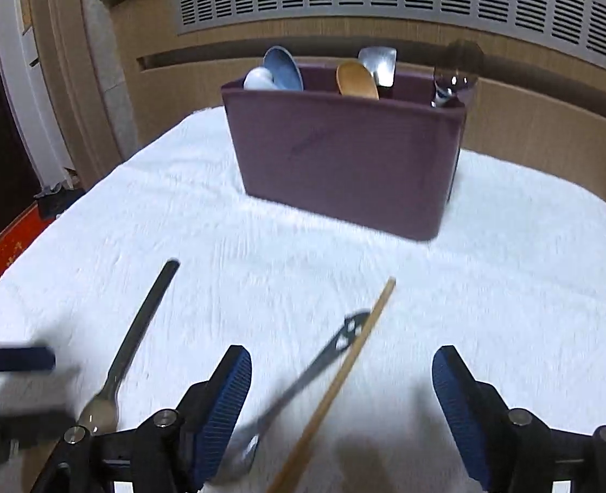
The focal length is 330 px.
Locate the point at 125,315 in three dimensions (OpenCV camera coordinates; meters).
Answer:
(-0.130, 0.047, 0.214)

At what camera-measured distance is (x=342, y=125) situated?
0.202 meters

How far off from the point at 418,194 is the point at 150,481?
0.206 metres

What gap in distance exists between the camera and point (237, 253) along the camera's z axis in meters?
0.246

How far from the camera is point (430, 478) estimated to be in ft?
0.391

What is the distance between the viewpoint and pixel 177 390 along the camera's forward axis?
0.169 m

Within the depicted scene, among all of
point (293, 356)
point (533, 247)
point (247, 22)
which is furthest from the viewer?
point (247, 22)

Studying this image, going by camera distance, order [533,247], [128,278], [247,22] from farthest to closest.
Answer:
[247,22] → [128,278] → [533,247]

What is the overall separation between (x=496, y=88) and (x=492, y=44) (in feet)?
0.154

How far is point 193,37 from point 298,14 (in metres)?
0.189

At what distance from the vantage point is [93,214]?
0.320 m

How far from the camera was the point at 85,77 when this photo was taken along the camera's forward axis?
18.23 inches

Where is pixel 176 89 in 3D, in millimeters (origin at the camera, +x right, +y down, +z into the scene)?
(-224, -268, 501)

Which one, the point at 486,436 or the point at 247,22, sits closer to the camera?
the point at 486,436

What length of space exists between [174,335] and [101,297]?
8.6cm

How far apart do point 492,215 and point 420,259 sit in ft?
0.289

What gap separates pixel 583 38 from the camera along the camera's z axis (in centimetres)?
17.8

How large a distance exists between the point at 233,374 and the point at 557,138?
355mm

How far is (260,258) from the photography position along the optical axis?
24.0 cm

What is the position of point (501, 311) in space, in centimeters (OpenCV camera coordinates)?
(12.3, 4.0, 18.0)

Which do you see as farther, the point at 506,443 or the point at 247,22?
the point at 247,22

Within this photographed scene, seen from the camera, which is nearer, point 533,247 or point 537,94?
point 533,247

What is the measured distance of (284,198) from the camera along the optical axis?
0.899 ft
